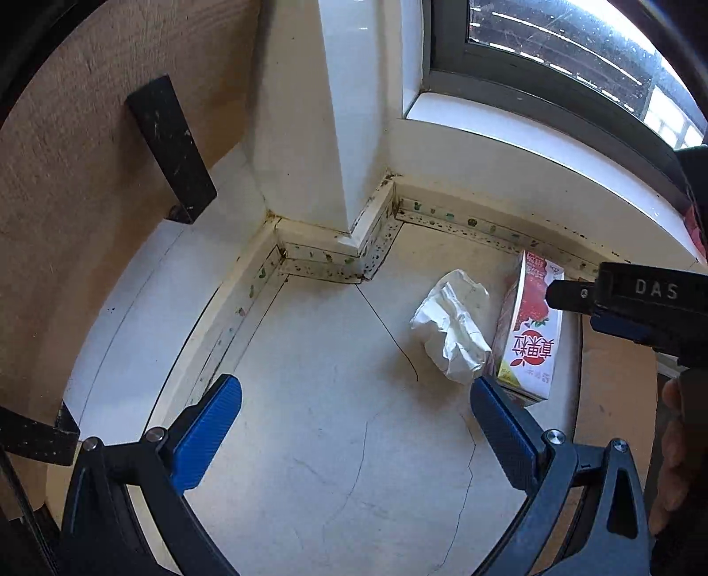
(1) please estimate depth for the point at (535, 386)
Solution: 161 mm
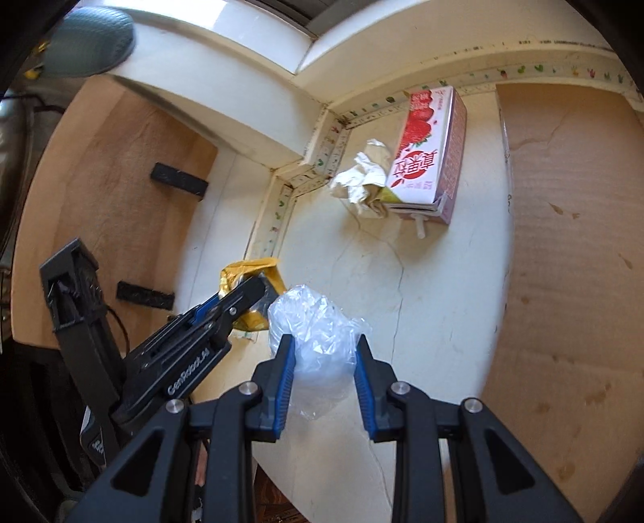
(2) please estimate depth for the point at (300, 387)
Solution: 120 mm
